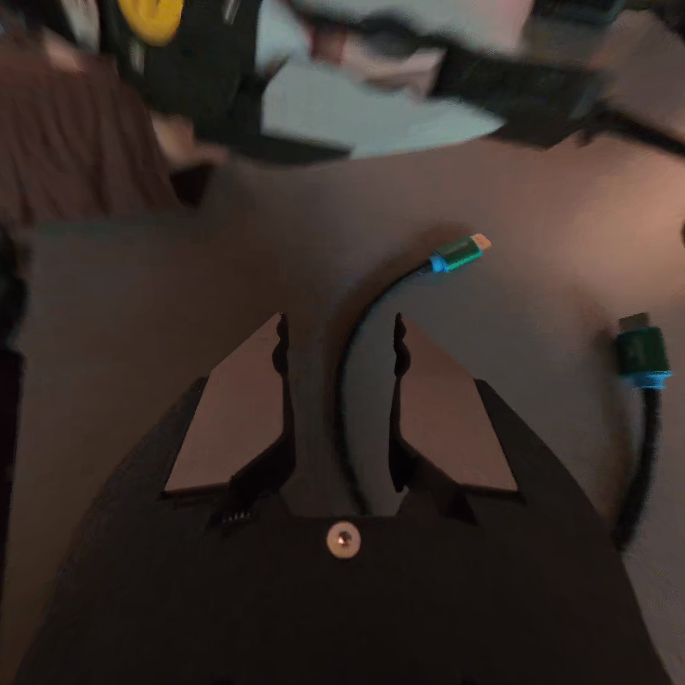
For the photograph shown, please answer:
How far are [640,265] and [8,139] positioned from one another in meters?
0.419

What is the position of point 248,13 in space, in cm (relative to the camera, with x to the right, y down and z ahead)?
(-3.6, -12.5, 10.9)

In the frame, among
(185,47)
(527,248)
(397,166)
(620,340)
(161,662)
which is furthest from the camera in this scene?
(397,166)

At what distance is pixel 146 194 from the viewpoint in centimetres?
21.4

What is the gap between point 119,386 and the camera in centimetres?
18.5

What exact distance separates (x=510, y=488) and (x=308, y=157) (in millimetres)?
142

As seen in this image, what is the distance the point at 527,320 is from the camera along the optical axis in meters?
0.182

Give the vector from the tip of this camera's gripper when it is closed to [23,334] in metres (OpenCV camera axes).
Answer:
(-0.223, 0.008, 0.048)

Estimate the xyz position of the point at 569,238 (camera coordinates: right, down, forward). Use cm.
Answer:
(15.8, -7.2, 20.0)

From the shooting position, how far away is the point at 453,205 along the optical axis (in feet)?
0.704

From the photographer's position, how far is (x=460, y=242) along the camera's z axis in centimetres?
19.1

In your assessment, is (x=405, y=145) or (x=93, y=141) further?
(x=93, y=141)

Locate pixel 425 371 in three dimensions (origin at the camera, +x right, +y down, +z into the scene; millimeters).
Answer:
(28, 10, 96)

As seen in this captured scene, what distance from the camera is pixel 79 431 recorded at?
177 mm

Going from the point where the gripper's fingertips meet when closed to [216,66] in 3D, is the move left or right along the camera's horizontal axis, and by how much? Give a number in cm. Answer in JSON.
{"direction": "left", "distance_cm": 4.9}

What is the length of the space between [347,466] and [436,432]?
0.329ft

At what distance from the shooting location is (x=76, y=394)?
0.185m

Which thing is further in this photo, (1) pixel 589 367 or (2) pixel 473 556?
(1) pixel 589 367

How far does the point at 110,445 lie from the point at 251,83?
20.7 cm

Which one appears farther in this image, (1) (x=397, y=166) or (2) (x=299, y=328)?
(1) (x=397, y=166)

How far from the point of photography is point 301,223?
218mm

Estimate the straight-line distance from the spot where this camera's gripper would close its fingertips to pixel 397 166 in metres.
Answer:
0.155

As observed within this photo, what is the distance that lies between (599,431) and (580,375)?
0.031 metres

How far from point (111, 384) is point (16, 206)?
162mm

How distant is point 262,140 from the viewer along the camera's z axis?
0.127 m

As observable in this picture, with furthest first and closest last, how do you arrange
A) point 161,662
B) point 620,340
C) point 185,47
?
point 620,340 > point 185,47 > point 161,662

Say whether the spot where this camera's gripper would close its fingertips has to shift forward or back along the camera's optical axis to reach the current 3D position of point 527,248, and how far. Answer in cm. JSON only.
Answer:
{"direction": "forward", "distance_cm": 4.6}
